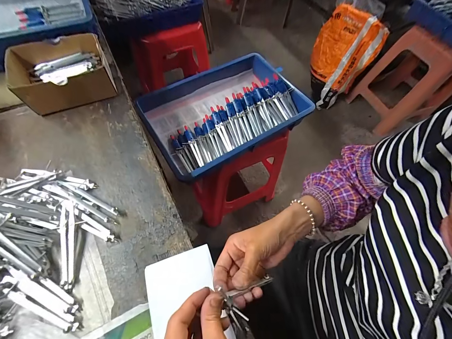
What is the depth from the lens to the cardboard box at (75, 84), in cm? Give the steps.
Edge pixels: (7, 87), (106, 60)
True span across the line of sight ≈ 21.6 cm
Span in pixels = √((106 − 7)² + (87 − 60)²) = 103 px
Focal length ≈ 210 px
Distance = focal length × true span / span in pixels = 210 × 21.6 / 103 = 44.0 cm
